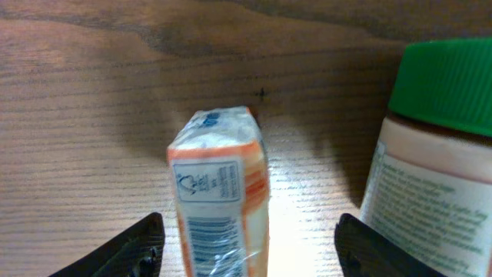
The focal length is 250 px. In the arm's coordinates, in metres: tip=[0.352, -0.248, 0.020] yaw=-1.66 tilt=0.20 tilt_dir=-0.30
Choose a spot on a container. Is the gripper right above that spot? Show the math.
Container: pixel (427, 202)
Going straight down, the gripper lands at: (245, 227)
Gap right in the picture ~ 0.050 m
Gap up in the picture ~ 0.023 m
Picture right, in the arm's axes = (cos(yaw), sin(yaw)) = (cos(-1.66), sin(-1.66)) = (-0.089, -0.996)
Picture up, in the arm's axes = (-sin(yaw), cos(yaw)) = (0.996, -0.089)
Move = gap right * picture right + gap up * picture up = 0.050 * (-0.089, -0.996) + 0.023 * (0.996, -0.089) = (0.018, -0.052) m
Goal = tip + move = (0.352, -0.248) + (0.018, -0.052) = (0.370, -0.300) m
Length of the move = sqrt(0.018**2 + (-0.052)**2) = 0.055 m
Lined up (within 0.02 m)? 0.055 >= 0.02, so no
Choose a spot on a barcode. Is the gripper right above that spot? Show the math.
Barcode: pixel (217, 249)
Going straight down, the gripper lands at: (245, 227)
Gap right in the picture ~ -0.009 m
Gap up in the picture ~ 0.005 m (as if seen from straight overhead; perspective puts the point's pixel below the landing spot)
Picture right, in the arm's axes = (cos(yaw), sin(yaw)) = (cos(-1.66), sin(-1.66)) = (-0.089, -0.996)
Picture up, in the arm's axes = (-sin(yaw), cos(yaw)) = (0.996, -0.089)
Move = gap right * picture right + gap up * picture up = -0.009 * (-0.089, -0.996) + 0.005 * (0.996, -0.089) = (0.006, 0.009) m
Goal = tip + move = (0.352, -0.248) + (0.006, 0.009) = (0.358, -0.239) m
Length of the move = sqrt(0.006**2 + 0.009**2) = 0.011 m
Lined up (within 0.02 m)? 0.011 < 0.02, so yes
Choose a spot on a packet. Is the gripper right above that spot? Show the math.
Packet: pixel (216, 152)
Going straight down, the gripper lands at: (245, 227)
Gap right in the picture ~ -0.008 m
Gap up in the picture ~ 0.036 m
Picture right, in the arm's axes = (cos(yaw), sin(yaw)) = (cos(-1.66), sin(-1.66)) = (-0.089, -0.996)
Picture up, in the arm's axes = (-sin(yaw), cos(yaw)) = (0.996, -0.089)
Move = gap right * picture right + gap up * picture up = -0.008 * (-0.089, -0.996) + 0.036 * (0.996, -0.089) = (0.037, 0.005) m
Goal = tip + move = (0.352, -0.248) + (0.037, 0.005) = (0.389, -0.243) m
Length of the move = sqrt(0.037**2 + 0.005**2) = 0.037 m
Lined up (within 0.02 m)? 0.037 >= 0.02, so no
